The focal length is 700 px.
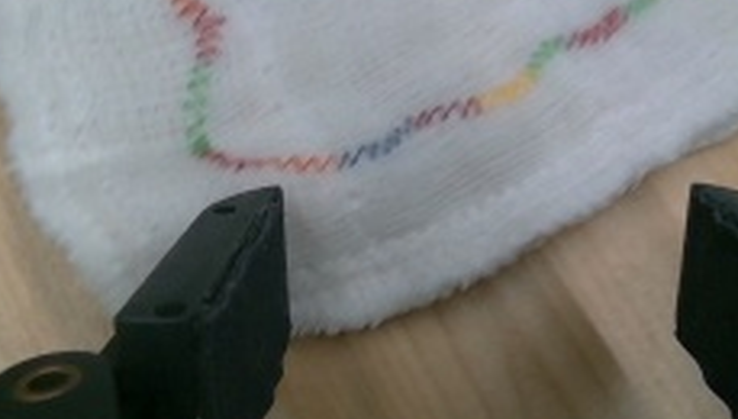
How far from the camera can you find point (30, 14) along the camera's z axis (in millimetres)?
110

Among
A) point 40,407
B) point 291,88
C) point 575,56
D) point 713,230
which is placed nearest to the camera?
point 40,407

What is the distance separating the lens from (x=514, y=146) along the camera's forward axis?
12.3 cm

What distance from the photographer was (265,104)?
10.3cm

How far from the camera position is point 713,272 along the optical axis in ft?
0.270

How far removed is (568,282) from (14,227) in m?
0.091

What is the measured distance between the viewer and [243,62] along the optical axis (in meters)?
0.105

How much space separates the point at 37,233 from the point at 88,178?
0.022 metres

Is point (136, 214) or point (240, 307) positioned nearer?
point (240, 307)

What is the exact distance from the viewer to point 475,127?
0.403 ft

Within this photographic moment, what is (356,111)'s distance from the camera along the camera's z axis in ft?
0.370

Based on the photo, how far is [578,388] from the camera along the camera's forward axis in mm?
112

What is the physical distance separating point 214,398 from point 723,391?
58 mm

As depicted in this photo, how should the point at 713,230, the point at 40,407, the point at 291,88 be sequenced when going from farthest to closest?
the point at 291,88 → the point at 713,230 → the point at 40,407

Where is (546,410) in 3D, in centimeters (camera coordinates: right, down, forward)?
(2.8, 3.2, 11.1)

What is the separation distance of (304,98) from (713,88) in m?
0.081

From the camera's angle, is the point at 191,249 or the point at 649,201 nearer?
the point at 191,249

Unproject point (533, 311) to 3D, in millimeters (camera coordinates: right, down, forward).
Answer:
(28, 17, 116)

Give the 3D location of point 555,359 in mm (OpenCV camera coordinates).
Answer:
(31, 25, 114)

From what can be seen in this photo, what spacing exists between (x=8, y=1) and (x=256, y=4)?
0.043m

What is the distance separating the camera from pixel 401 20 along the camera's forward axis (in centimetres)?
12.8
